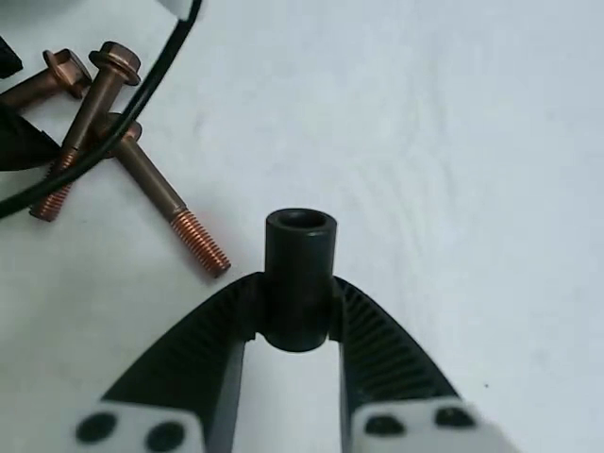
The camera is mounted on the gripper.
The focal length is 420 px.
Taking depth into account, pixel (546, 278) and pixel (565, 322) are 1.9 cm apart.
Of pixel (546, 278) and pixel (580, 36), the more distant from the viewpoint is pixel (580, 36).
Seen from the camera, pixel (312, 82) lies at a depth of 19.1 cm.
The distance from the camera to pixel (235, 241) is 17.1 cm.
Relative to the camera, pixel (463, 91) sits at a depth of 19.5 cm.
